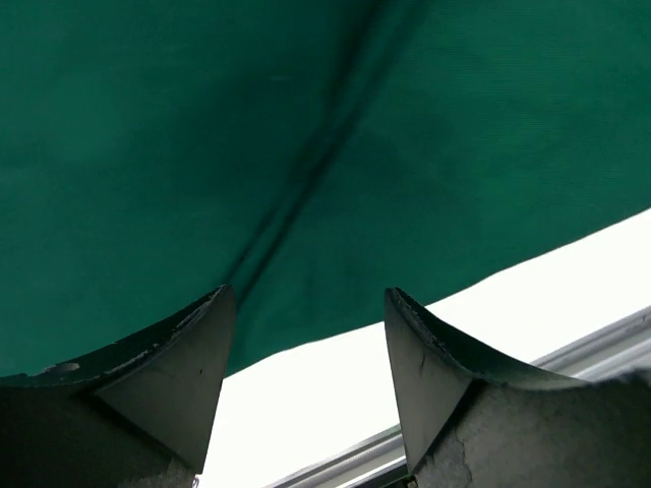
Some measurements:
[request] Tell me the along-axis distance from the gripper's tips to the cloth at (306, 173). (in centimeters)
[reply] 6.9 cm
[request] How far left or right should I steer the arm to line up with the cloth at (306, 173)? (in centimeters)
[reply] Left 0.4 cm
